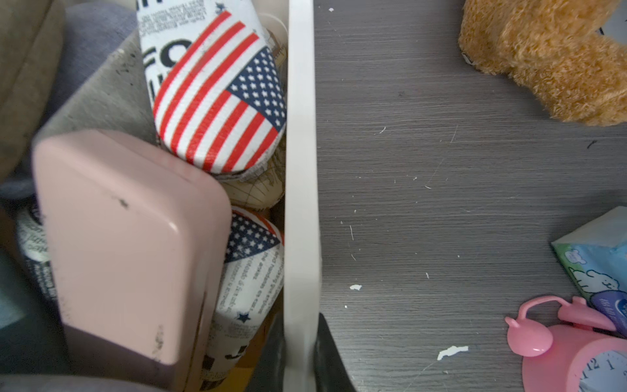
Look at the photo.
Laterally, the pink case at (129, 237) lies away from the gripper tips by 6 cm left.
